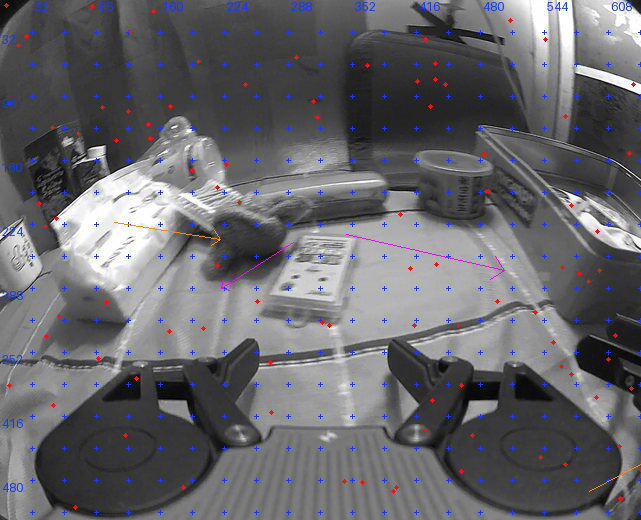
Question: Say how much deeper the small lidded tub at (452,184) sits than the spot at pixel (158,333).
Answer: 0.079 m

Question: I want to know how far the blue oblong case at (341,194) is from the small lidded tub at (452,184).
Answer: 0.112 m

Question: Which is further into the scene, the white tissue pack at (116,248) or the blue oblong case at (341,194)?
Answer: the blue oblong case

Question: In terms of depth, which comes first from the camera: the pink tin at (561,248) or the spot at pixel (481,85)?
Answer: the pink tin at (561,248)

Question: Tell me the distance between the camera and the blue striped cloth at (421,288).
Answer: 0.209 m

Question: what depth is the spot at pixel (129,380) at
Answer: 0.080 m

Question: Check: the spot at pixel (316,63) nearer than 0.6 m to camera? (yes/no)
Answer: yes

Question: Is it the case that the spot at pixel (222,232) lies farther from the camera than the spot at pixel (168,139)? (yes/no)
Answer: no

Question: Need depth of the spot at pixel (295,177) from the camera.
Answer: 0.415 m

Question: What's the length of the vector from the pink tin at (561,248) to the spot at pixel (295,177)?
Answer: 0.350 m

